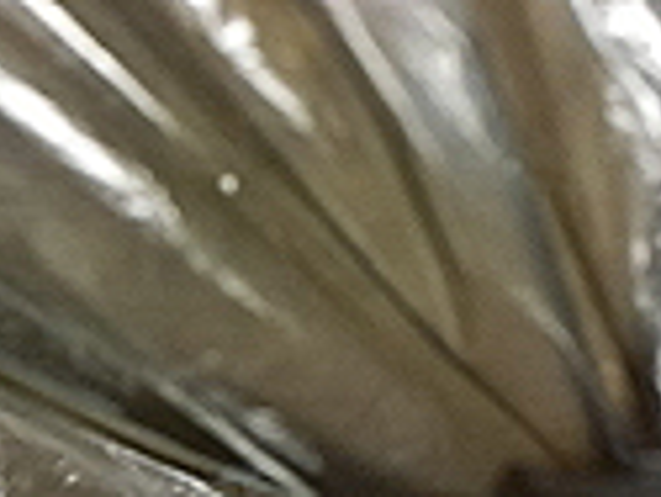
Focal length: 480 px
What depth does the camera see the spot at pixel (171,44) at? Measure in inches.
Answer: Maybe 3.6 inches.
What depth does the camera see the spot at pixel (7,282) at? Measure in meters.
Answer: 0.098 meters.
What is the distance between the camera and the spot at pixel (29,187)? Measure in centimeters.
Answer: Approximately 9.3 centimeters.
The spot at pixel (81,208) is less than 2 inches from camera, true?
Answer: no
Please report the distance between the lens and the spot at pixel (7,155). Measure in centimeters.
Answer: Around 9.3 centimeters.
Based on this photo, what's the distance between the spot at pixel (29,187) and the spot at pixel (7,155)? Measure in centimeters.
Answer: I get 0.7 centimeters.
